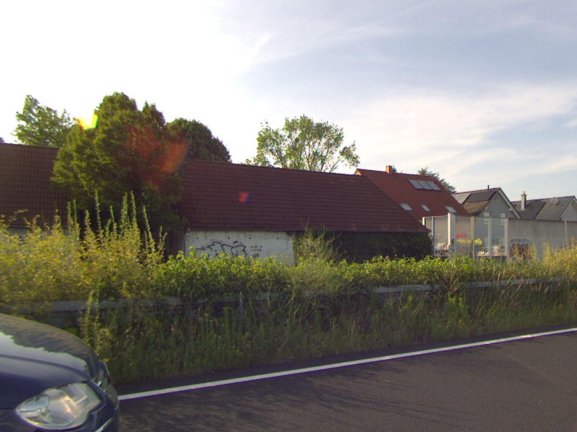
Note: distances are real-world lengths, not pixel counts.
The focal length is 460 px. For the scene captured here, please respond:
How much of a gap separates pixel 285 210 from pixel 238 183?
126 inches

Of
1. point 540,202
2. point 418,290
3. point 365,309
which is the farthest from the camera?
point 540,202

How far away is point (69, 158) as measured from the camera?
22.4m

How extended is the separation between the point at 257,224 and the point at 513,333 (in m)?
20.1

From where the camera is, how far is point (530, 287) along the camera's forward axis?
30.2 ft

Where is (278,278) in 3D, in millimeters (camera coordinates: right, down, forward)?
(-150, 900, 6756)

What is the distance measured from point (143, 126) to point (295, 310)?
18.3 metres

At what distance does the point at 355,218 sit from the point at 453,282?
70.8 feet

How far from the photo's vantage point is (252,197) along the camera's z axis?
2746cm

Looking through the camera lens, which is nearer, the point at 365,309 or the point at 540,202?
the point at 365,309

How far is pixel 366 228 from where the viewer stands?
29743mm

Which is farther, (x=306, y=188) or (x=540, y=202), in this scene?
(x=540, y=202)

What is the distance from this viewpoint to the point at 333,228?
93.8ft

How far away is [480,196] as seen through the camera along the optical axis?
169ft

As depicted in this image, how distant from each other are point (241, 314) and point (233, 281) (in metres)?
0.62

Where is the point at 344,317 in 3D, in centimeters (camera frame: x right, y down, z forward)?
(85, 147, 685)

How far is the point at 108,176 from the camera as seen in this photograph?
72.3 ft

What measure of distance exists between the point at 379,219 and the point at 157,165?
15.0 m

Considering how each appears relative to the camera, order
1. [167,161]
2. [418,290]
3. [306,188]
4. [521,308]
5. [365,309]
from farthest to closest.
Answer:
1. [306,188]
2. [167,161]
3. [521,308]
4. [418,290]
5. [365,309]

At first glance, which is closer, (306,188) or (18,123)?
(306,188)

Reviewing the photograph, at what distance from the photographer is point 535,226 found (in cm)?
3804

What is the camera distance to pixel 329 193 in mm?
30460

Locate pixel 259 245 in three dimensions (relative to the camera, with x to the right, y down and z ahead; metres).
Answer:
(-1.62, 1.65, 26.42)
